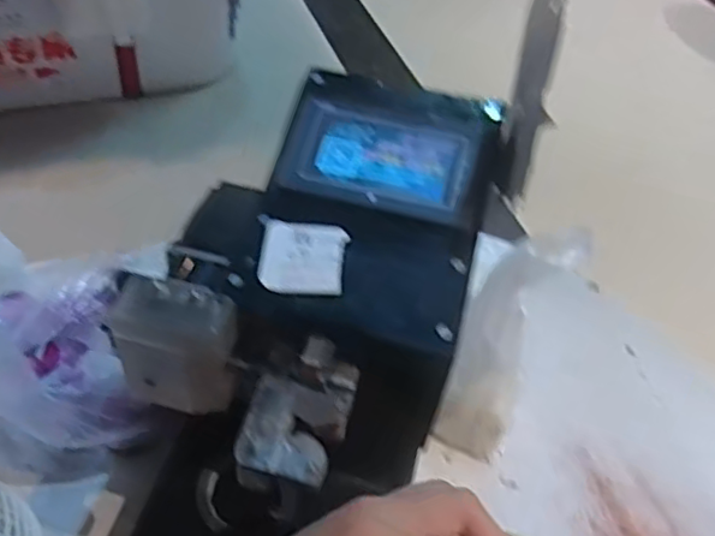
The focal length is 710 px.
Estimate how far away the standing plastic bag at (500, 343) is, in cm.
74.0
